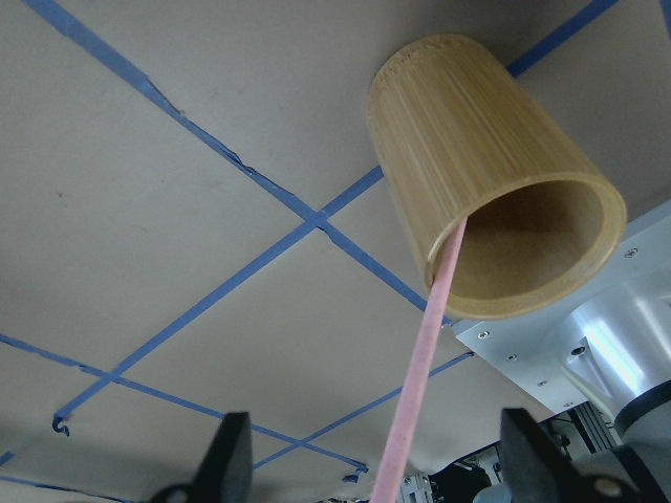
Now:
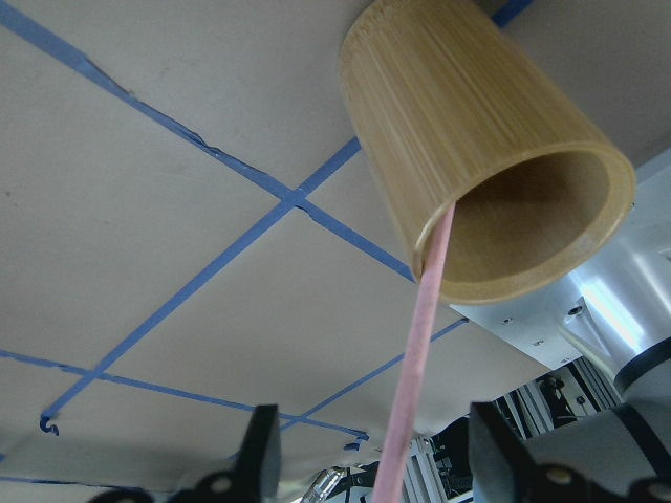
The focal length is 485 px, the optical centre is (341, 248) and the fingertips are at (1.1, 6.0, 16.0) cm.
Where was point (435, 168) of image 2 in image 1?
[449, 188]
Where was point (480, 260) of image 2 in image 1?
[486, 280]
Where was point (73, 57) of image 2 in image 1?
[137, 77]
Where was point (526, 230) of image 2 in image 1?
[529, 255]
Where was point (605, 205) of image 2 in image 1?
[600, 235]
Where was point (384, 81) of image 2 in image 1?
[408, 115]
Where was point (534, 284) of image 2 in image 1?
[534, 305]
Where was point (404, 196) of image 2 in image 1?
[420, 213]
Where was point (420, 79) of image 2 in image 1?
[440, 114]
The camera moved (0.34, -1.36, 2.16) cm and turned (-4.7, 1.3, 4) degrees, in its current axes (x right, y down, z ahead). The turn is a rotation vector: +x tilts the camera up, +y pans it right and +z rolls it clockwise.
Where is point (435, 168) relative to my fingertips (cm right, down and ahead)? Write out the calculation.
Same point in image 1: (449, 188)
Lens distortion: small
Corrected for the turn = (449, 188) rotated by (4.7, -1.3, -4) degrees = (433, 140)
Parallax in y = 140 - 168 = -28 px
Pixels from centre = 140 - 248 = -108 px
Depth = (focal length * move down - pixels from centre * move ahead) / parallax = (485 * (-1.36) - (-108) * 2.16) / (-28) = (-659.6 - (-233.28)) / (-28) = -426.32 / (-28) = 15.2 cm
Right of the camera = (x - centre x) * depth / focal length = (435 - 341) * 15.2 / 485 = 2.9 cm
Down from the camera = (y - centre y) * depth / focal length = (168 - 248) * 15.2 / 485 = -2.5 cm
Offset = (right, down, depth) - fingertips = (2.9, -2.5, 15.2) - (1.1, 6.0, 16.0) = (1.8, -8.5, -0.8) cm
Between the fingers? no
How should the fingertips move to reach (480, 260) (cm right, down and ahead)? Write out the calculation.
Same point in image 1: (486, 280)
Lens distortion: small
Corrected for the turn = (486, 280) rotated by (4.7, -1.3, -4) degrees = (474, 230)
Parallax in y = 230 - 260 = -30 px
Pixels from centre = 230 - 248 = -18 px
Depth = (focal length * move down - pixels from centre * move ahead) / parallax = (485 * (-1.36) - (-18) * 2.16) / (-30) = (-659.6 - (-38.88)) / (-30) = -620.72 / (-30) = 20.7 cm
Right of the camera = (x - centre x) * depth / focal length = (480 - 341) * 20.7 / 485 = 5.9 cm
Down from the camera = (y - centre y) * depth / focal length = (260 - 248) * 20.7 / 485 = 0.5 cm
Offset = (right, down, depth) - fingertips = (5.9, 0.5, 20.7) - (1.1, 6.0, 16.0) = (4.8, -5.5, 4.7) cm
Between the fingers? no
